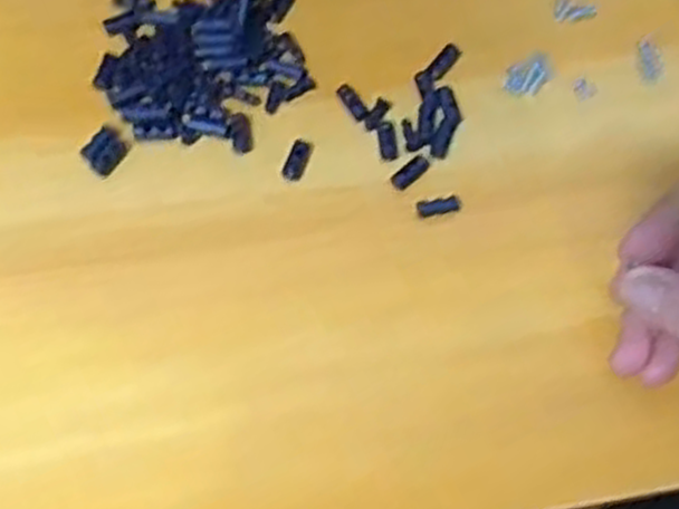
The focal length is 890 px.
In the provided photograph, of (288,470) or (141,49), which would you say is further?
(141,49)

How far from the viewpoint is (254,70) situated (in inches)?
16.89

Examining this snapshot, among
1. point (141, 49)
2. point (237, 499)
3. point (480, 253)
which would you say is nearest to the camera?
point (237, 499)

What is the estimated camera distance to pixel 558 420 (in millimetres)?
361

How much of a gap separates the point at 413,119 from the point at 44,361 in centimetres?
19.6

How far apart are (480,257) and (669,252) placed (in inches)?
3.22

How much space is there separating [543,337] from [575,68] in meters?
0.14

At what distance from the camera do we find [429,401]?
36.7 centimetres

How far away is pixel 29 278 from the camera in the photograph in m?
0.38

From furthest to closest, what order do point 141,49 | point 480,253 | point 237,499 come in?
point 141,49, point 480,253, point 237,499

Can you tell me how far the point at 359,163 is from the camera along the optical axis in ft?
1.34

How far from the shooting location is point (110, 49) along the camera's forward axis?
432mm

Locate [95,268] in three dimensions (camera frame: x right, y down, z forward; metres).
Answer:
(-0.104, 0.006, 0.382)

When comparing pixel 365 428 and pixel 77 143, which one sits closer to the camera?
pixel 365 428

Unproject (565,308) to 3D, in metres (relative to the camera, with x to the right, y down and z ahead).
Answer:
(0.097, 0.023, 0.377)

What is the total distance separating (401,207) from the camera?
1.310ft

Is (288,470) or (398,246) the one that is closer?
(288,470)

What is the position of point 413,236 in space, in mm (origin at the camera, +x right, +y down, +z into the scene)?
(33, -8, 394)

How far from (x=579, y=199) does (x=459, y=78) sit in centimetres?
8.3

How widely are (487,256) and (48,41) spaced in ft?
0.76

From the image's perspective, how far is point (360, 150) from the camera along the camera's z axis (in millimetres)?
412

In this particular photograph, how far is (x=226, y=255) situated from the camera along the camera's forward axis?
1.271 feet

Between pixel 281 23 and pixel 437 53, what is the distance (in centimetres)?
7.7
